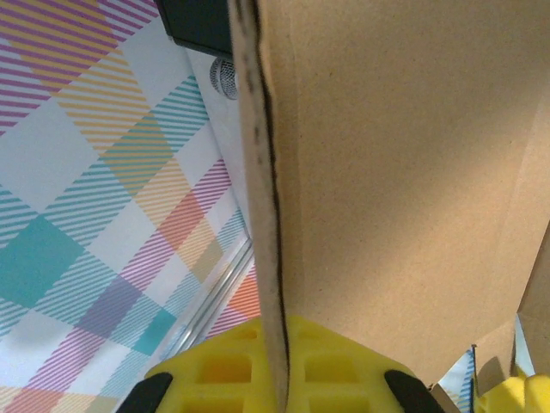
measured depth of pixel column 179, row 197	54.9 centimetres.
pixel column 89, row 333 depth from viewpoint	49.8 centimetres.
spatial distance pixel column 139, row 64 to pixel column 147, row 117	6.4 centimetres.
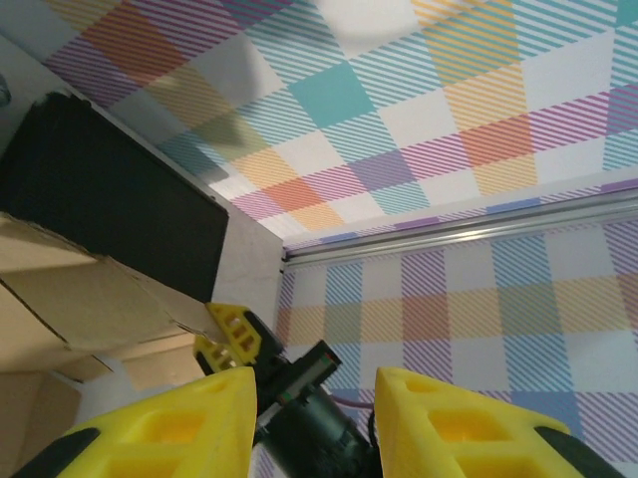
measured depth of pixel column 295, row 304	90.7 centimetres.
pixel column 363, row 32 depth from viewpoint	42.7 centimetres.
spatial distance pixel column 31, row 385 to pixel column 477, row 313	65.9 centimetres.
